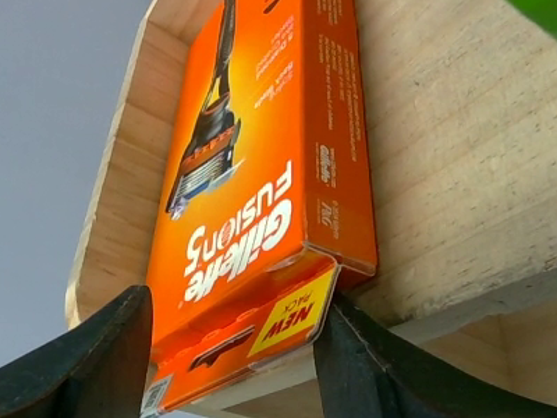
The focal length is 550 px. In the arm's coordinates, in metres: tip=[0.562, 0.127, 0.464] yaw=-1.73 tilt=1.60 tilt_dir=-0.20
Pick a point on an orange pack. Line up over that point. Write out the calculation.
Orange pack: at (268, 215)
Where the gripper would land: (237, 295)
Error right in the picture ≈ 0.018 m
Error up in the picture ≈ 0.017 m
Picture right, in the arm's axes = (cos(yaw), sin(yaw)) = (cos(-1.73), sin(-1.73)) = (-0.159, -0.987)
Picture up, in the arm's axes = (-sin(yaw), cos(yaw)) = (0.987, -0.159)
Move = error right · picture right + error up · picture up = 0.018 · (-0.159, -0.987) + 0.017 · (0.987, -0.159) = (0.014, -0.020) m
Goal = tip + move = (0.562, 0.127) + (0.014, -0.020) = (0.576, 0.107) m
Distance to move = √(0.014² + (-0.020)²) = 0.024 m
Lined up before the move (within 0.02 m)? 0.024 ≥ 0.02, so no
